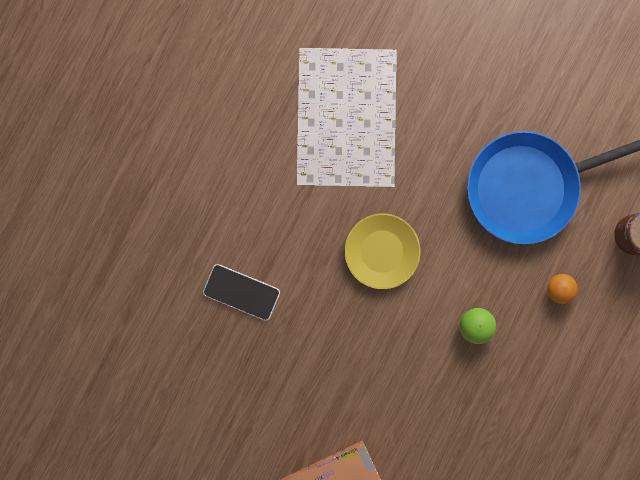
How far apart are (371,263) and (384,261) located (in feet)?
0.09

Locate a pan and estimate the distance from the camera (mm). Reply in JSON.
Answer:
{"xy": [529, 185], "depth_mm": 2688}

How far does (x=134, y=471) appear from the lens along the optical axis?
266.8 centimetres

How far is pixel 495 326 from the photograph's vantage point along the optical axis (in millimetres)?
2631

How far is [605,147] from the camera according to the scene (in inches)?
106.10

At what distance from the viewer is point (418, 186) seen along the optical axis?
2.69 m

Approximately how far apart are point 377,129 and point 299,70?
0.693 feet

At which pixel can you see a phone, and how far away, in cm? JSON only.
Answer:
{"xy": [241, 292], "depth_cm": 267.4}

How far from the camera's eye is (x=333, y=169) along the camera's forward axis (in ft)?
8.83

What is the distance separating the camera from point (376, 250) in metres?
2.68

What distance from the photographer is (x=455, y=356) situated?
2679 millimetres

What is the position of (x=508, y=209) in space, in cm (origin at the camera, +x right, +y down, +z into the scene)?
(40.5, -6.6, 268.6)

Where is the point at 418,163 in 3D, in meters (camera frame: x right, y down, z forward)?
(0.212, -0.165, 2.693)

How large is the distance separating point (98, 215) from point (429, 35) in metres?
0.81

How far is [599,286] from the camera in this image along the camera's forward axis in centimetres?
268.5

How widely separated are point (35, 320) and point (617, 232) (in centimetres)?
125.6
